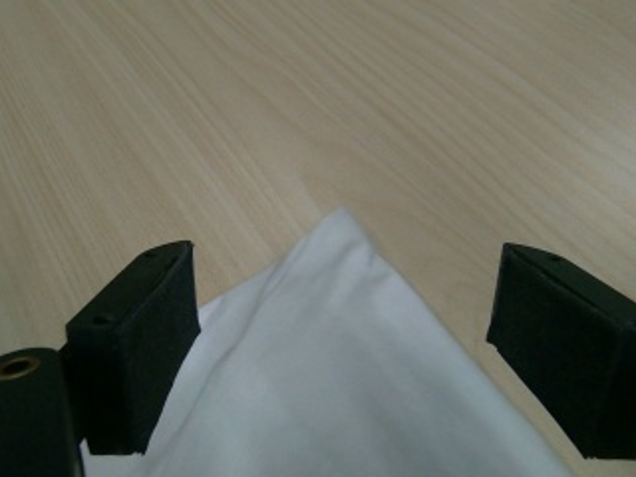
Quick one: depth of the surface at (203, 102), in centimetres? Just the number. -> 20.7
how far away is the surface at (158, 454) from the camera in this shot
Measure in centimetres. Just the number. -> 13.1
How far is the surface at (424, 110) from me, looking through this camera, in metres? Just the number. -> 0.210
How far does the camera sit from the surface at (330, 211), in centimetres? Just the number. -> 18.0
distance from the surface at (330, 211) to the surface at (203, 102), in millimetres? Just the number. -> 86
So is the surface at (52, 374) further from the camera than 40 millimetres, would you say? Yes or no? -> Yes
